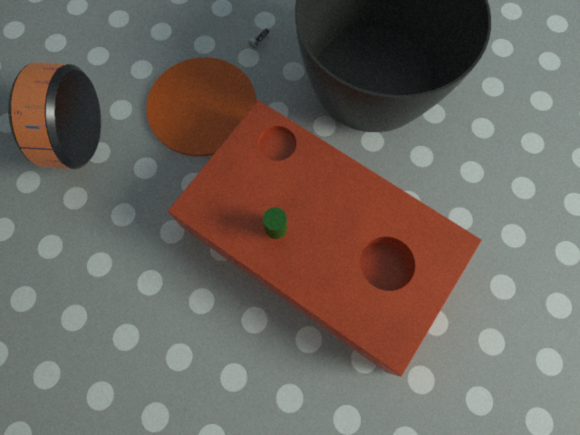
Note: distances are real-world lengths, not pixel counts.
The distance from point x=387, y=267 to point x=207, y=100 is 22.6 centimeters.
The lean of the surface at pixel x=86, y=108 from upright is 0°.
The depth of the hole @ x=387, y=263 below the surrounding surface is 1.9 centimeters.
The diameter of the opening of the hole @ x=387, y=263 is 4.1 centimeters.
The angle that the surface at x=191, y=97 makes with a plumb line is 90°.
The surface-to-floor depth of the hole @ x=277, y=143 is 0.7 centimeters.
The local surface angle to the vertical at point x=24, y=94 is 82°.
